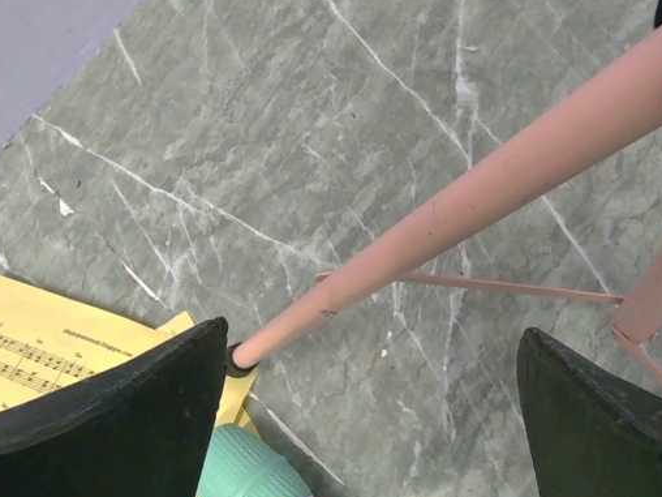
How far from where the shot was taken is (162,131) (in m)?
0.425

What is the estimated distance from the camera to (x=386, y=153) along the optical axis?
1.188 feet

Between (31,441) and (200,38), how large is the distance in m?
0.415

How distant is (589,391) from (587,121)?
4.5 centimetres

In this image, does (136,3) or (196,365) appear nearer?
(196,365)

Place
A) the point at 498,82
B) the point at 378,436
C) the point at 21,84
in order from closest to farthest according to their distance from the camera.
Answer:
1. the point at 378,436
2. the point at 498,82
3. the point at 21,84

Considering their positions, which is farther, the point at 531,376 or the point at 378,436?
the point at 378,436

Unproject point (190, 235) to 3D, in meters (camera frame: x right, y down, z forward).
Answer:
(-0.092, -0.008, 0.387)

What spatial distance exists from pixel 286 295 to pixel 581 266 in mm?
175

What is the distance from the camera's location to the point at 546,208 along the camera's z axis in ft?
1.041

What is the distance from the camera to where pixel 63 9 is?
1.470ft

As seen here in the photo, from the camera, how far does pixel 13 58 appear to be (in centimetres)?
44.3

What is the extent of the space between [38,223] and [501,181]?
405 millimetres

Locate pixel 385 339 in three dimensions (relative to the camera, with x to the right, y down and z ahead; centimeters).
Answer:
(3.2, 5.3, 32.2)

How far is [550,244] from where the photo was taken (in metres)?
0.310

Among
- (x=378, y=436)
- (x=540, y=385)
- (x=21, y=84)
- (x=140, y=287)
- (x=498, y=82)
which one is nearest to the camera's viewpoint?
(x=540, y=385)

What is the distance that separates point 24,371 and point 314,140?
23.2cm

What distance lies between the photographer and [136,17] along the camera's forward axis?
1.549 feet

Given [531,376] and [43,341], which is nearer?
[531,376]

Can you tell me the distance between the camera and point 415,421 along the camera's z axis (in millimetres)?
301

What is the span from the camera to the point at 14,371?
0.366m

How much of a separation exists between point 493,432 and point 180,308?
208 millimetres

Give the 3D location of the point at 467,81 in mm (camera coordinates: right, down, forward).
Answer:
(89, -108, 361)
